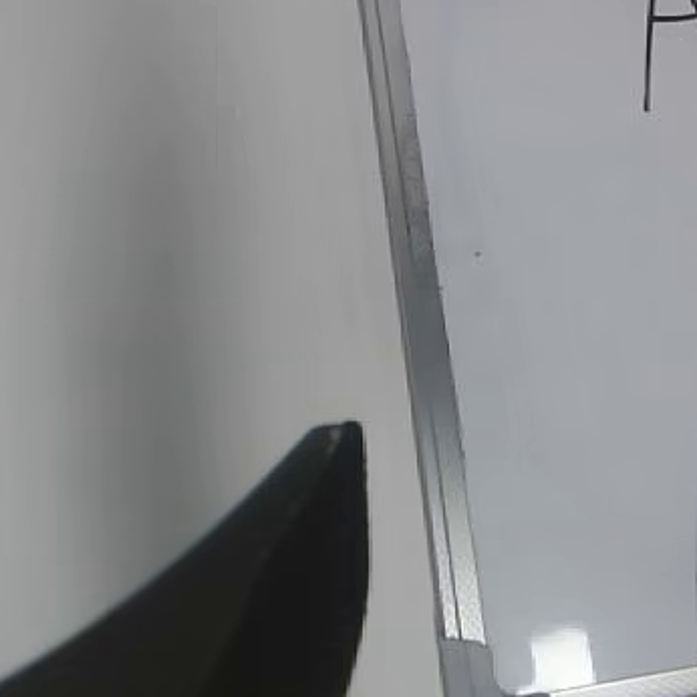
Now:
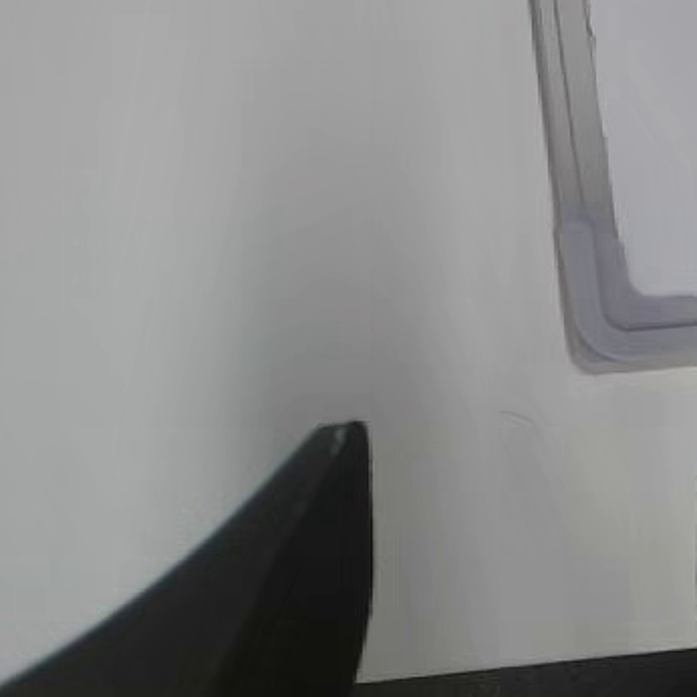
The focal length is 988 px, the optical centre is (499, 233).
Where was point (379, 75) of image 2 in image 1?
hidden
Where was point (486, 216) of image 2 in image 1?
[379, 623]
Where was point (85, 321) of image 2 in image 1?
out of view
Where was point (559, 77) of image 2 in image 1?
[437, 494]
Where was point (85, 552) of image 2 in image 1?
out of view
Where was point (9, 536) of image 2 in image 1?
out of view
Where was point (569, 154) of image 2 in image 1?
[446, 566]
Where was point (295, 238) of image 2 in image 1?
hidden
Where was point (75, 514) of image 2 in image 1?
out of view
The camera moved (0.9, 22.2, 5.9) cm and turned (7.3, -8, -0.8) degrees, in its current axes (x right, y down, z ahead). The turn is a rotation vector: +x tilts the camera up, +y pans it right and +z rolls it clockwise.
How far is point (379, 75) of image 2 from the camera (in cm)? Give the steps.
In image 1: hidden, so can't triangulate
Estimated depth ≈ 36.0 cm
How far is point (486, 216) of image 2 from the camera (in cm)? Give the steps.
In image 1: (379, 623)
Lens distortion: small
With the camera's turn undone = (379, 623) rotated by (-7.3, 8, 0.8) degrees = (508, 773)
Parallax in y = 773 − 216 = 557 px
Pixels from centre = 773 − 233 = 540 px
Depth = (focal length × move down − pixels from centre × move ahead) ÷ parallax = (988 × 22.2 − 540 × 5.9) ÷ 557 = (21933.6 − 3186) ÷ 557 = 18747.6 ÷ 557 = 33.7 cm
